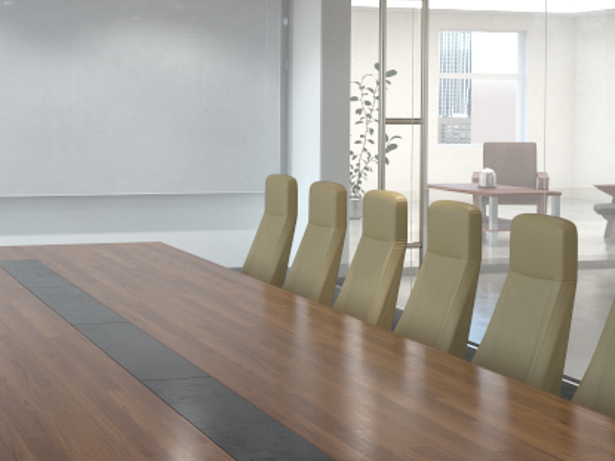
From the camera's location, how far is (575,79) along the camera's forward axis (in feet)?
27.9

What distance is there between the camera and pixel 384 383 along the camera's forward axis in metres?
4.68

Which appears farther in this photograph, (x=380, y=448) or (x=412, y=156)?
(x=412, y=156)

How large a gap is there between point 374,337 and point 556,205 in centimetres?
351

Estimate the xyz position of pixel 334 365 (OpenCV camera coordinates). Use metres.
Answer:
(0.10, 0.50, 4.97)

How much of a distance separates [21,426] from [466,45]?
6.50 metres

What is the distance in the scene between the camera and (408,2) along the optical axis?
35.1 ft

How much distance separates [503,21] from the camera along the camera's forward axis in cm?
930

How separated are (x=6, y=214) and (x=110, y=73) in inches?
66.2

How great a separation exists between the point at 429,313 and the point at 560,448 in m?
2.58

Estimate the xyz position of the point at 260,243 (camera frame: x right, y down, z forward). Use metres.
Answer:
(-0.32, 0.09, 8.73)

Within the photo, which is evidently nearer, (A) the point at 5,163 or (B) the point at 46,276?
(B) the point at 46,276

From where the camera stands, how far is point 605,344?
510 cm

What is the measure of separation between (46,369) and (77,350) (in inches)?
15.0

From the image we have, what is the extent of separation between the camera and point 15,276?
7.32m

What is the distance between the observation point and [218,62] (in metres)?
13.0

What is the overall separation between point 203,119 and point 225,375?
839 cm

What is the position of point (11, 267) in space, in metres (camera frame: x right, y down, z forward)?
(-1.75, 0.22, 7.70)

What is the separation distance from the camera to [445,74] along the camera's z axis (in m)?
10.1

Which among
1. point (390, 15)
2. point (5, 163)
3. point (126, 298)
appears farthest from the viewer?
point (5, 163)

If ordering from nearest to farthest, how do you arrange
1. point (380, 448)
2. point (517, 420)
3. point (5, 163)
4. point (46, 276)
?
point (380, 448) < point (517, 420) < point (46, 276) < point (5, 163)

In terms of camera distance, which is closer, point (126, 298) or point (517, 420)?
point (517, 420)

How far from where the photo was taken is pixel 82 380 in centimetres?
464
